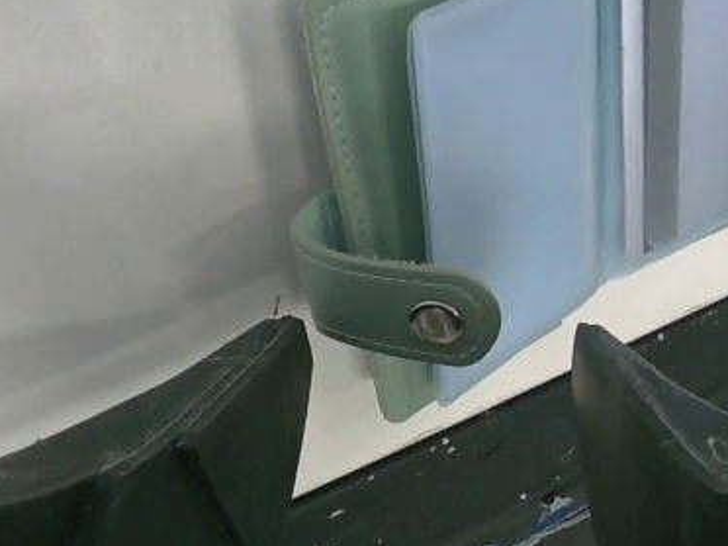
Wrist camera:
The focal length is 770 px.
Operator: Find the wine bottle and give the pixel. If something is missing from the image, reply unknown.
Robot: unknown
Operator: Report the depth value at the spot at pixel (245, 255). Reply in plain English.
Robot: 16.3 cm or so.
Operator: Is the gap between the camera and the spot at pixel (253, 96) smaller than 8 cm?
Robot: Nope
